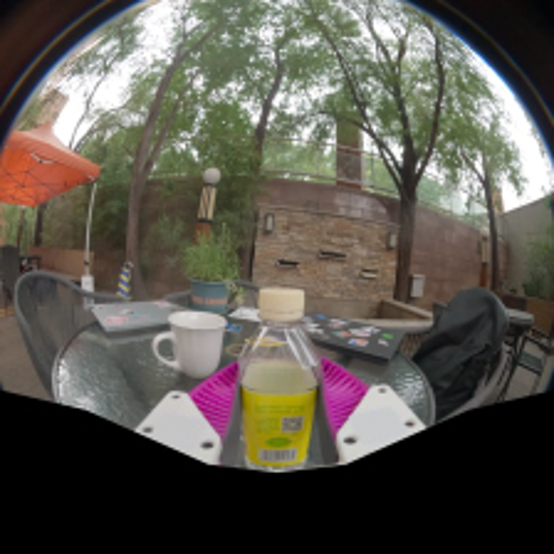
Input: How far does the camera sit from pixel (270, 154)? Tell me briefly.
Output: The depth is 2.94 metres.
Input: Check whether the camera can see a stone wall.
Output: yep
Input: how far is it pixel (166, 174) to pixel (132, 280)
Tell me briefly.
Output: Looks like 1.67 metres.
